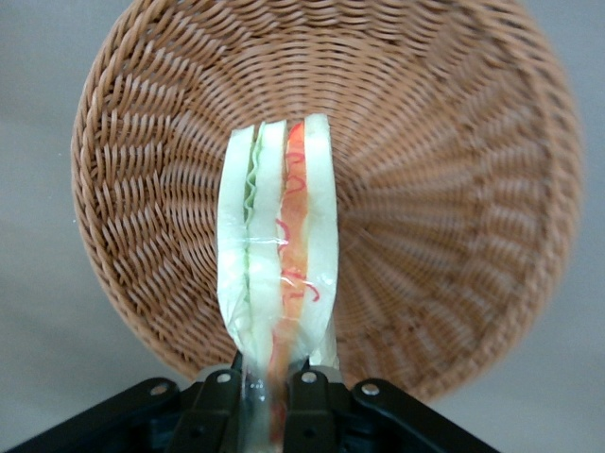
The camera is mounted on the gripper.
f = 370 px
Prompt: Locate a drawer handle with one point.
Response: I can't answer that: there isn't a drawer handle in the photo.

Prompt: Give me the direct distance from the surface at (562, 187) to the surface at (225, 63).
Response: 209 millimeters

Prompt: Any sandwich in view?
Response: yes

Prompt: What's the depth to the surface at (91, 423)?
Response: 96 millimeters

